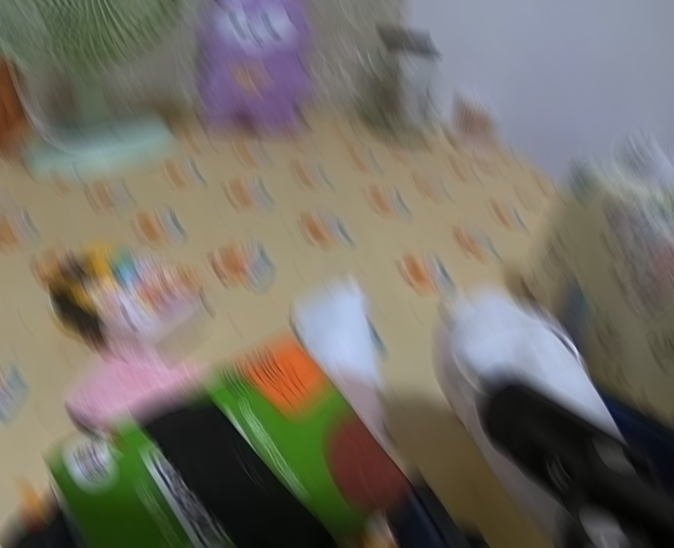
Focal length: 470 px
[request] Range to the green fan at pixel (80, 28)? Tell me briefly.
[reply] About 12.6 inches.
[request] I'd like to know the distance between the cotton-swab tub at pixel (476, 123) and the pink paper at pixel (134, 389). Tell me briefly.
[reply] approx 22.8 inches
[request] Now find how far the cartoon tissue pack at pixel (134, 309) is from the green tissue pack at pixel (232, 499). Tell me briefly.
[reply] Estimated: 5.3 inches.
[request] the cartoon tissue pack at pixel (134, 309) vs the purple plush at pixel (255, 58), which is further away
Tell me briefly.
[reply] The purple plush.
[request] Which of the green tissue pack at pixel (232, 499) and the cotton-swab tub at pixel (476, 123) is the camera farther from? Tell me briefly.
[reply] That would be the cotton-swab tub.
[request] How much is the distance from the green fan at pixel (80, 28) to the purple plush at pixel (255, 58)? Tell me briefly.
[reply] Around 9.5 inches, point to point.
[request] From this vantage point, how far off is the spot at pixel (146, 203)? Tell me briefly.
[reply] The depth is 14.0 inches.
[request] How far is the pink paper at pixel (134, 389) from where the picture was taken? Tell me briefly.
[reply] Approximately 6.9 inches.
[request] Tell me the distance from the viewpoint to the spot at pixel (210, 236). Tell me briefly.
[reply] It's roughly 12.4 inches from the lens.
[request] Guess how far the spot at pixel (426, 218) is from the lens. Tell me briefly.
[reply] It's about 15.2 inches away.
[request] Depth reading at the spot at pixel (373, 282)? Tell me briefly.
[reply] It's about 11.4 inches away.
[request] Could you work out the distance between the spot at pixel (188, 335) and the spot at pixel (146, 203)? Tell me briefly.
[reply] That's roughly 7.1 inches.
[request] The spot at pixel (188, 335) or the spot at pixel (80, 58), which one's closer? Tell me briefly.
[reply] That would be the spot at pixel (188, 335).
